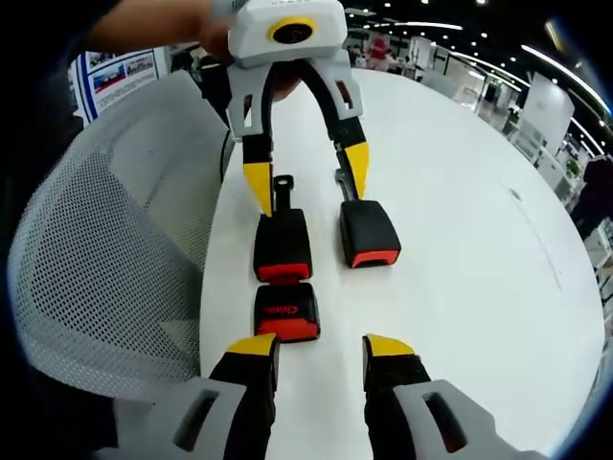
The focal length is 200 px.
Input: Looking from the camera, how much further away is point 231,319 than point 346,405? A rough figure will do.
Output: By about 4 cm.
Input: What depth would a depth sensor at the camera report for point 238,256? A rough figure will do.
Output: About 21 cm from the camera.
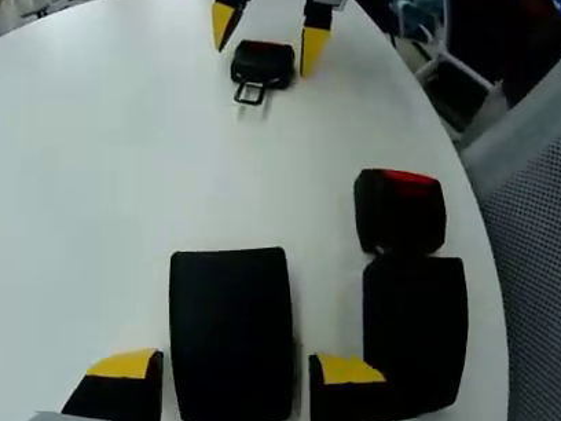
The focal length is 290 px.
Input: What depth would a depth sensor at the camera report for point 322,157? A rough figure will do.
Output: About 20 cm from the camera.
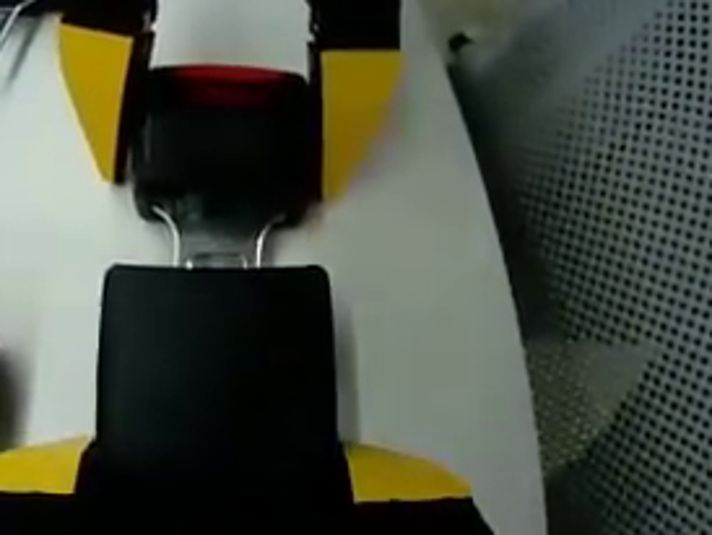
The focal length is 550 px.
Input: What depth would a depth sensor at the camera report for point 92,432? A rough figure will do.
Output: About 12 cm from the camera.
